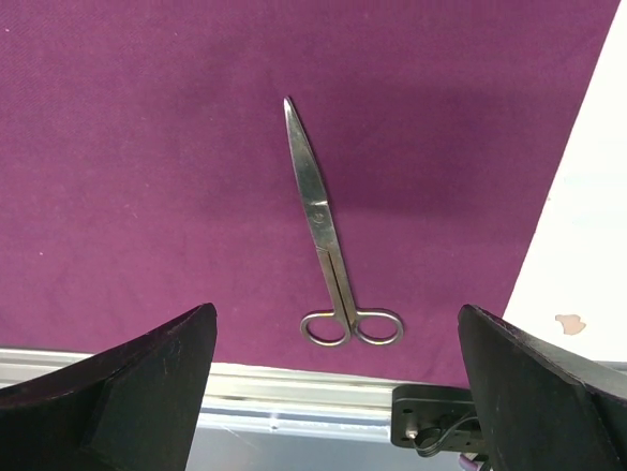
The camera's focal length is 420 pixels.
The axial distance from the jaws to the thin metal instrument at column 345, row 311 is 3.4 centimeters.
